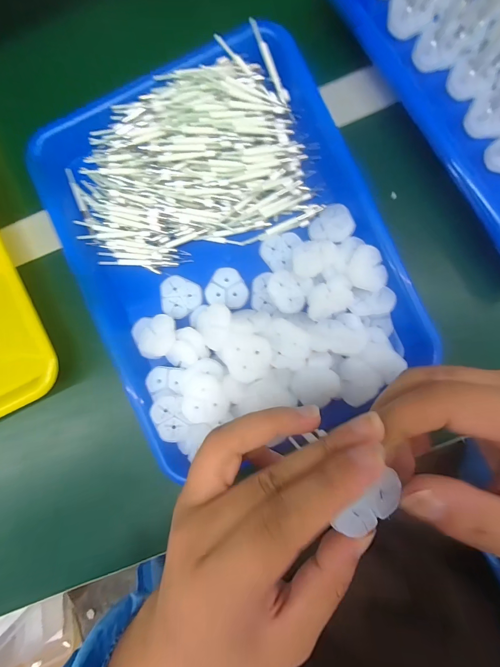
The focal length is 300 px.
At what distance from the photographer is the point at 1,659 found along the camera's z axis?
0.538m

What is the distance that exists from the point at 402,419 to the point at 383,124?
10.78 inches

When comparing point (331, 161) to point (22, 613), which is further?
point (22, 613)

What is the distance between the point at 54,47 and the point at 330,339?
3.900 feet

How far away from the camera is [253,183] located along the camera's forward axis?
253mm

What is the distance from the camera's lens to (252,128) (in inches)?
9.81

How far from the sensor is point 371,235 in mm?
248

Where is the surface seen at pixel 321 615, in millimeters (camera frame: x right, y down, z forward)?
(33, 129, 137)

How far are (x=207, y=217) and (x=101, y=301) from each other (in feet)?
0.389

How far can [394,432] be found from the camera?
139 mm

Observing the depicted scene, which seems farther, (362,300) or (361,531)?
(362,300)

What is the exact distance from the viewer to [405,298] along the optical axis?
24.4cm

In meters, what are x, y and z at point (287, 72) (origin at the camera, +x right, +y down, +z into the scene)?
(0.032, -0.222, 0.254)

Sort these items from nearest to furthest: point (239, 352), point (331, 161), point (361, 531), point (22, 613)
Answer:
1. point (361, 531)
2. point (239, 352)
3. point (331, 161)
4. point (22, 613)

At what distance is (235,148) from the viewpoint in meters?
0.251

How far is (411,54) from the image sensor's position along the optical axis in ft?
0.842

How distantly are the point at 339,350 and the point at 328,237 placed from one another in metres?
0.094

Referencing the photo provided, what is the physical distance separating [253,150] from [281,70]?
0.073m

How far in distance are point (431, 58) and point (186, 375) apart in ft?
1.114

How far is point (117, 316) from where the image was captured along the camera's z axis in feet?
0.875

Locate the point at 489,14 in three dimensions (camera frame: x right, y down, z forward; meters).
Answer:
(0.193, -0.257, 0.240)

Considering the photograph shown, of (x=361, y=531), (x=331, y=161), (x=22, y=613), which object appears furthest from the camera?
(x=22, y=613)

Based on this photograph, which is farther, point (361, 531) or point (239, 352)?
point (239, 352)
